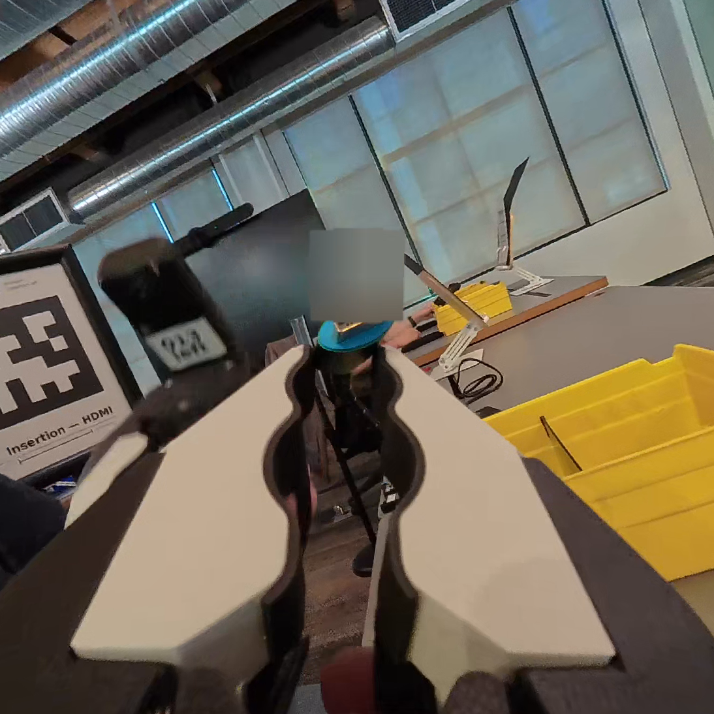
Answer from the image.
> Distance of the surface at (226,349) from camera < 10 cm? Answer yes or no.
no
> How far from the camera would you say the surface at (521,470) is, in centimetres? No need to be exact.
9 cm
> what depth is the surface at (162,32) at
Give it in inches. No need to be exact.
122 in
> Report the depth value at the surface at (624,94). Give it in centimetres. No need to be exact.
499 cm
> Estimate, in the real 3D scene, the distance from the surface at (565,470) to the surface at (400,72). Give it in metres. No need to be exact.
5.36 m
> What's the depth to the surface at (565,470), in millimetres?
537 mm
